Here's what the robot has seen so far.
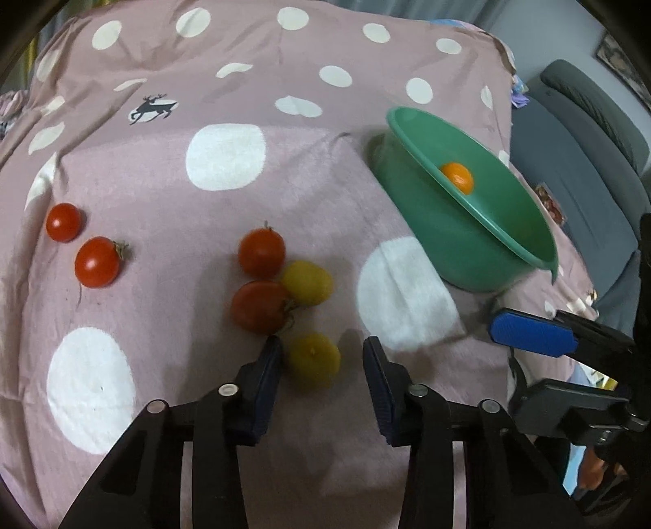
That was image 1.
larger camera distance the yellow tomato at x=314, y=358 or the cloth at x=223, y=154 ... the cloth
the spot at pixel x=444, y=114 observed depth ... 17.3 inches
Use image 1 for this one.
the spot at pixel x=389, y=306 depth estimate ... 5.6 inches
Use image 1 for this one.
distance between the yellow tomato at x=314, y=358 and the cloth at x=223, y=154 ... 6.7 inches
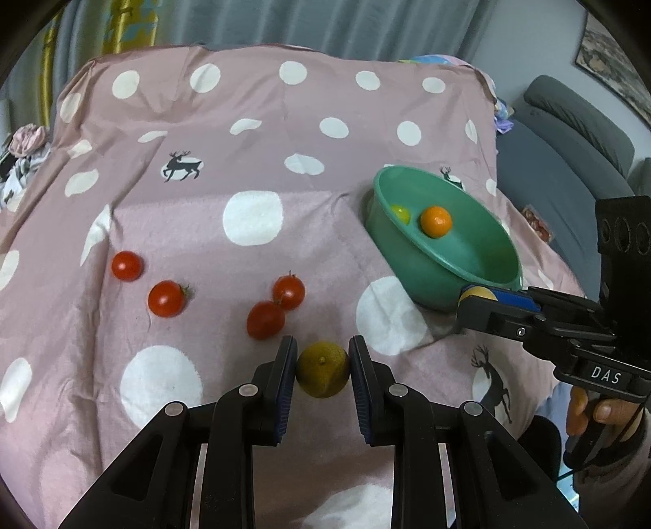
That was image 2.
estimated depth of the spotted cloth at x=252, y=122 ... 16.9 inches
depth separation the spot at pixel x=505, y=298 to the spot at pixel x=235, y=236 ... 4.8 inches
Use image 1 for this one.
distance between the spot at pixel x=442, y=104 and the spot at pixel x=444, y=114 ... 1.0 inches
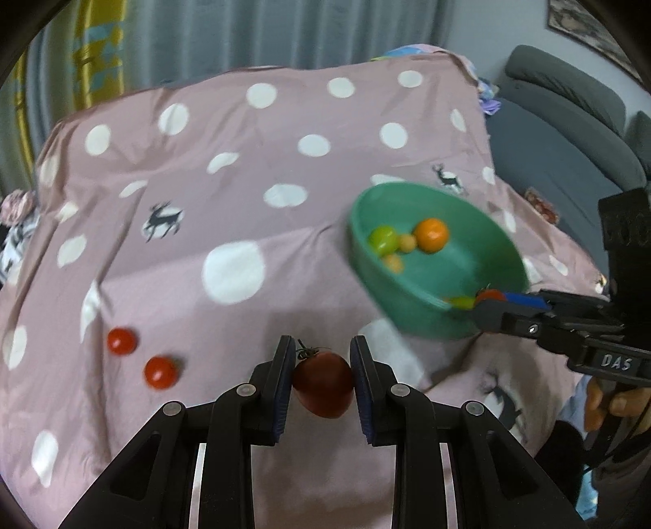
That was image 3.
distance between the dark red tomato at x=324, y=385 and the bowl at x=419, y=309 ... 4.6 inches
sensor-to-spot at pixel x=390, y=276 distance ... 7.2 inches
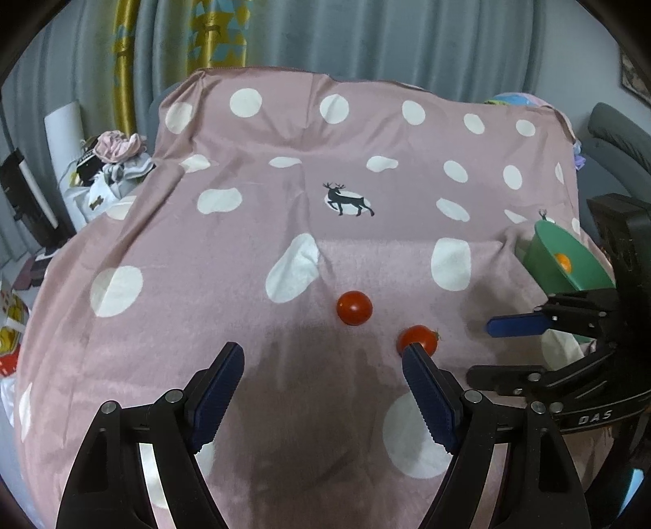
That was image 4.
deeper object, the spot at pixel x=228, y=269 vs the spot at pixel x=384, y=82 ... the spot at pixel x=384, y=82
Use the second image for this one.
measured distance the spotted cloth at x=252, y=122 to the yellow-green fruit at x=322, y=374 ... 20.0 inches
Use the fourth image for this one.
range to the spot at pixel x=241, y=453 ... 4.9 inches
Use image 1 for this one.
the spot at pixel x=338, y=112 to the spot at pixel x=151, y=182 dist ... 11.0 inches
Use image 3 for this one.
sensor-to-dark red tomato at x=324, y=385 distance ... 4.0 inches
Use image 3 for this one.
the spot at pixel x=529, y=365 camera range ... 8.2 inches
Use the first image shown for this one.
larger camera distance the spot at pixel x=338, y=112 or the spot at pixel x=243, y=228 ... the spot at pixel x=338, y=112
